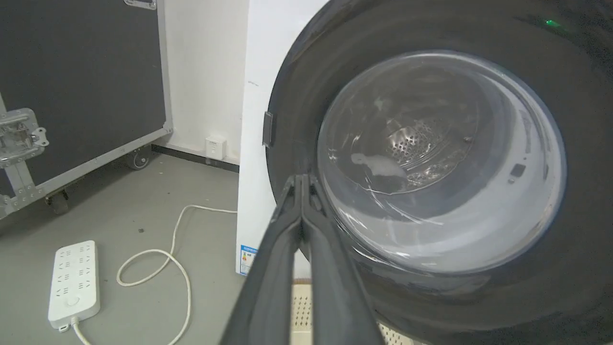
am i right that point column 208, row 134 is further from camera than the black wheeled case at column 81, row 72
yes
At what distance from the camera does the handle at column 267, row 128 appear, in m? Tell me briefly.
Along the camera's viewing axis, the handle at column 267, row 128 is 0.404 m out.
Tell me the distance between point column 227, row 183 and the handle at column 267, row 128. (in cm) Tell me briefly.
Between point column 227, row 183 and the handle at column 267, row 128, the distance is 74.2 cm.
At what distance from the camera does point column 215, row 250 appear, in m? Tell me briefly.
The camera sees point column 215, row 250 at a depth of 0.733 m.
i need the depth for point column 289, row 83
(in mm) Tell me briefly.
Point column 289, row 83 lies at roughly 375 mm from the camera.
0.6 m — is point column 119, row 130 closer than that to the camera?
no
